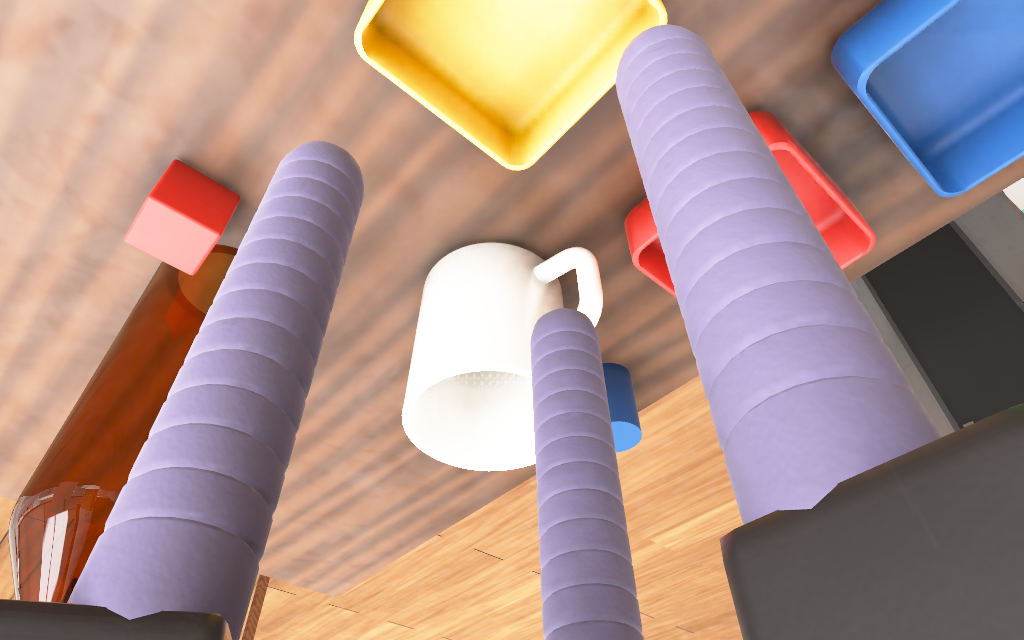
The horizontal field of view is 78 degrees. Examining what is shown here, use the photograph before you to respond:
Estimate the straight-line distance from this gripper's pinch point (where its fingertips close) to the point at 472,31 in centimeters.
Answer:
16.5

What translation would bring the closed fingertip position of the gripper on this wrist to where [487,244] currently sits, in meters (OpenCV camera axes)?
(-0.014, -0.014, 0.209)

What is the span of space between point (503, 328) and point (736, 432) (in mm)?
247

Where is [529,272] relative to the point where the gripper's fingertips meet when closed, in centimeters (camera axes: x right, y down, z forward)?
(0.9, 0.2, 20.0)

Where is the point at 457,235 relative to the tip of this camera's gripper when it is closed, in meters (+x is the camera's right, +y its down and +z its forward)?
(-0.031, -0.019, 0.212)

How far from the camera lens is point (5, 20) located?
0.884ft

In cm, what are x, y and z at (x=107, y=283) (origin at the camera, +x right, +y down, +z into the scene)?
(-23.7, -2.1, 37.3)

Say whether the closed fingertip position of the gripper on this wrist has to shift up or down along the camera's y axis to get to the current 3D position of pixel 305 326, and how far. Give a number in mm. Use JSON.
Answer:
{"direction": "down", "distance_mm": 28}

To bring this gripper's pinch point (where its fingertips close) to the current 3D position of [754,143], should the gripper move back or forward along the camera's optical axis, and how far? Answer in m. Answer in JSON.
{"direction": "back", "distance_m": 0.059}

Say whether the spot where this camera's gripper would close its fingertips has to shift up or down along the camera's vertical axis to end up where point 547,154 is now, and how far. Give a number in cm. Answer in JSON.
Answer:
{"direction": "up", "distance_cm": 5.5}

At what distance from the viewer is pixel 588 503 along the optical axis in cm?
11.7

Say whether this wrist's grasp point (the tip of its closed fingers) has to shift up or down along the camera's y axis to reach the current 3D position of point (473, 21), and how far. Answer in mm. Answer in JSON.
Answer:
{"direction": "up", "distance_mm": 99}

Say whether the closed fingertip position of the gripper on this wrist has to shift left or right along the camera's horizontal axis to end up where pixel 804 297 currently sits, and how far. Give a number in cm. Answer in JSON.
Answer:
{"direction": "right", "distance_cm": 2.6}

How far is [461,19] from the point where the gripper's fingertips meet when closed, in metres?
0.164

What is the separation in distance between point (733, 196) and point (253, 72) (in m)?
0.275

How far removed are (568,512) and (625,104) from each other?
0.072m

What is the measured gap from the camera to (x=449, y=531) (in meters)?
2.145

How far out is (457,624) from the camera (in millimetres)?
2724

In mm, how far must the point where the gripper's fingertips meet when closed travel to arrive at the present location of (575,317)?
34

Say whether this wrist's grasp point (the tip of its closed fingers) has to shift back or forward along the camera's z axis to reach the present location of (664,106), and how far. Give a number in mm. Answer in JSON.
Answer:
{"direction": "back", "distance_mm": 49}
